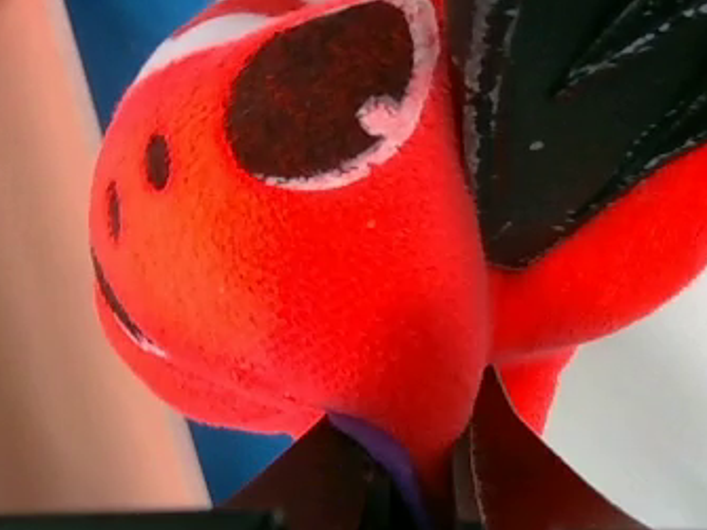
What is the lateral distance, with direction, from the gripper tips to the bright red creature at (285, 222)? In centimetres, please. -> 1.5 left
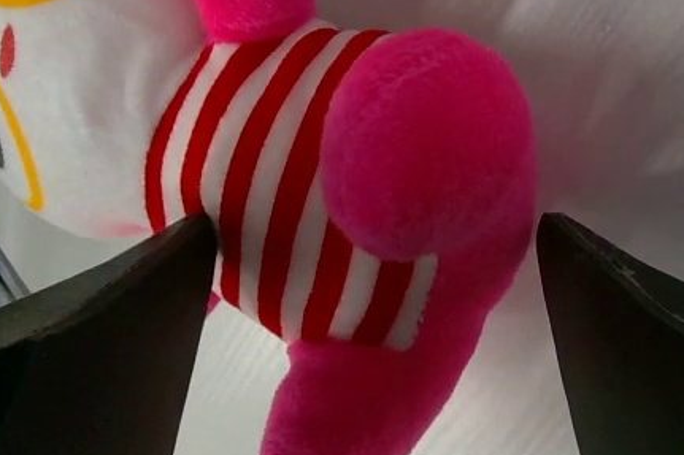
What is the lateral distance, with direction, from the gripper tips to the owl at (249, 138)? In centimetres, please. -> 2.6 left
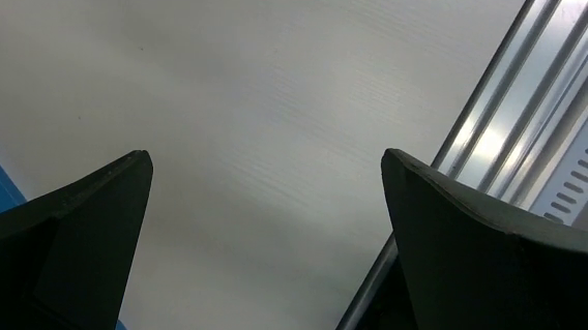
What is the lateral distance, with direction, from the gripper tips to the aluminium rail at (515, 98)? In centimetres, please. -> 21.3 right
